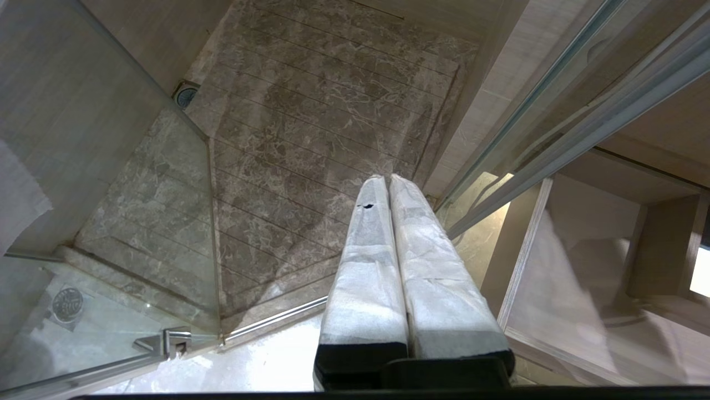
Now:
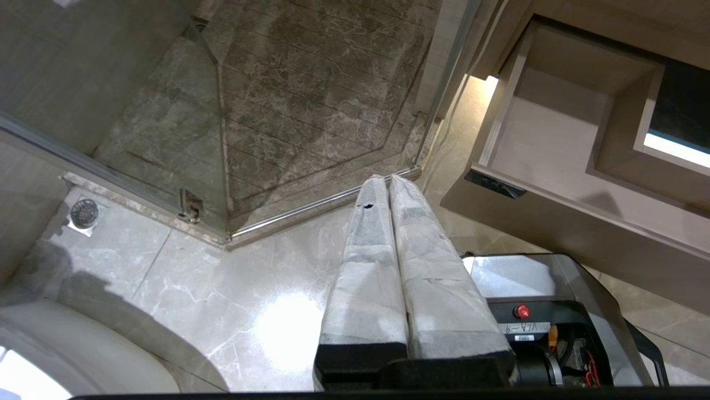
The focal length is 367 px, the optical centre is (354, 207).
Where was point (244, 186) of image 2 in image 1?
[238, 279]
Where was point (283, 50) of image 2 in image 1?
[281, 121]
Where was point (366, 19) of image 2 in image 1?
[370, 85]
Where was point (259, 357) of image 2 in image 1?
out of view
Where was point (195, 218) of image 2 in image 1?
[182, 351]
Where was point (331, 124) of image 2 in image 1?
[332, 208]
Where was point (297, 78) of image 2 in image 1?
[295, 154]
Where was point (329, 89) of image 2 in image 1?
[330, 166]
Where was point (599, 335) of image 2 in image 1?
out of view
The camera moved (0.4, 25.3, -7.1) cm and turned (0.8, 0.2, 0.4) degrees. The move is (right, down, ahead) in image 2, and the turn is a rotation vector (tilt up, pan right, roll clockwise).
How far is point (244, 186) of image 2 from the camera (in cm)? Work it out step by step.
In image 1: (238, 279)
Lens distortion: small
Corrected for the turn = (238, 279) rotated by (-0.8, -0.2, -0.4) degrees = (237, 285)
Shift in y = 285 - 186 = 99 px
Pixels from centre = 285 - 207 = 78 px
Depth = (focal length * move down - pixels from centre * move ahead) / shift = (367 * 25.3 - 78 * (-7.1)) / 99 = (9285.1 - (-553.8)) / 99 = 9838.9 / 99 = 99.4 cm
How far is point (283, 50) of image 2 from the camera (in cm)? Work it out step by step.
In image 1: (281, 121)
Lens distortion: small
Corrected for the turn = (281, 121) rotated by (-0.8, -0.2, -0.4) degrees = (279, 127)
Shift in y = 127 - 50 = 77 px
Pixels from centre = 127 - 207 = -80 px
Depth = (focal length * move down - pixels from centre * move ahead) / shift = (367 * 25.3 - (-80) * (-7.1)) / 77 = (9285.1 - 568) / 77 = 8717.1 / 77 = 113.2 cm
